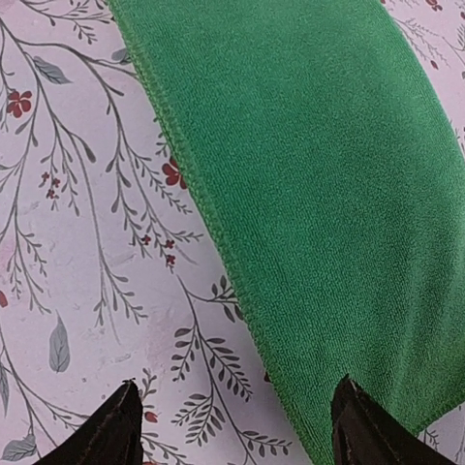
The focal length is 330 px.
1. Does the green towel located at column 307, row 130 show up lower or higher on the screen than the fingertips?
higher
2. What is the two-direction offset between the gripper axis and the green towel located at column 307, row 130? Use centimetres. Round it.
3 centimetres right and 7 centimetres up
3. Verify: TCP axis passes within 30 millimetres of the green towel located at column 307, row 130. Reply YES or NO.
NO
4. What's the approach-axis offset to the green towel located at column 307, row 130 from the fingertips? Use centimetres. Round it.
9 centimetres
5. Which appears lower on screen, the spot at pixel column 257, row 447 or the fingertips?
the spot at pixel column 257, row 447
